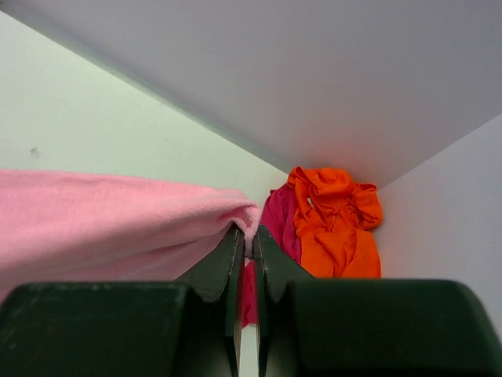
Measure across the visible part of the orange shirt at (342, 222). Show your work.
Real size ≈ 19.7 cm
Opposite edges: (294, 222), (381, 222)
Size in pixels = 381 - 294 = 87 px
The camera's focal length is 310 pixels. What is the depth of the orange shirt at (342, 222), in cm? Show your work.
Depth = focal length · real size / size in pixels = 310 · 19.7 / 87 = 70.2 cm
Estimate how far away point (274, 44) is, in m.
0.560
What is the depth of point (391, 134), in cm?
63.3
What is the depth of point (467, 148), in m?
0.571
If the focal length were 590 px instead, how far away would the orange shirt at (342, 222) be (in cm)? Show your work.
Depth = focal length · real size / size in pixels = 590 · 19.7 / 87 = 133.6 cm
